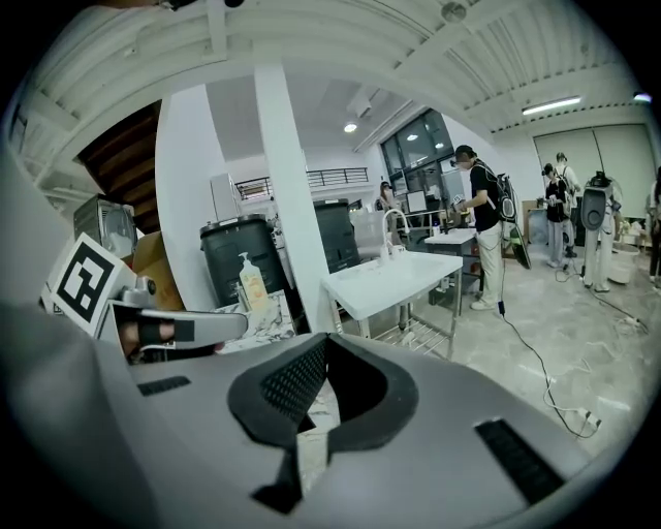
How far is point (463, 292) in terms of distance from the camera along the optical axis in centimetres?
164.5

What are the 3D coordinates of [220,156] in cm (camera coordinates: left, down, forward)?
(222.1, -206.0, 241.7)

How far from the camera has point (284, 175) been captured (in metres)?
0.822

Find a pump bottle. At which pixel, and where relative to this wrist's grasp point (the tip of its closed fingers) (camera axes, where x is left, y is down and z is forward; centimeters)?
(252, 280), offset (38.5, 5.8, 62.5)

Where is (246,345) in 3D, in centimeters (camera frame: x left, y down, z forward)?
(27.1, 28.2, 42.8)

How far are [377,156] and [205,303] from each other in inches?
317.29

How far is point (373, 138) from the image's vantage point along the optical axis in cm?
579.5

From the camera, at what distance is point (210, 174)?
5.679ft

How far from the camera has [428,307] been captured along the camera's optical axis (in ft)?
5.272

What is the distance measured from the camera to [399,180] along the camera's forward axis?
6.038 metres

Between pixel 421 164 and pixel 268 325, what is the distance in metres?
6.632

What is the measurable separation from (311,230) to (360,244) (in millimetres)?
1366

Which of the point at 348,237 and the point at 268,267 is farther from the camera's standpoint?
the point at 348,237

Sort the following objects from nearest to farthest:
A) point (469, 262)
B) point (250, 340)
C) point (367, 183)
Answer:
point (250, 340) → point (469, 262) → point (367, 183)

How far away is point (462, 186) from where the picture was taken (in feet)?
12.069

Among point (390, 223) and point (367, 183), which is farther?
point (367, 183)

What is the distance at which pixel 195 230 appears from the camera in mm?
1139

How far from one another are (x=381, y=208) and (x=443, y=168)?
140.99 inches
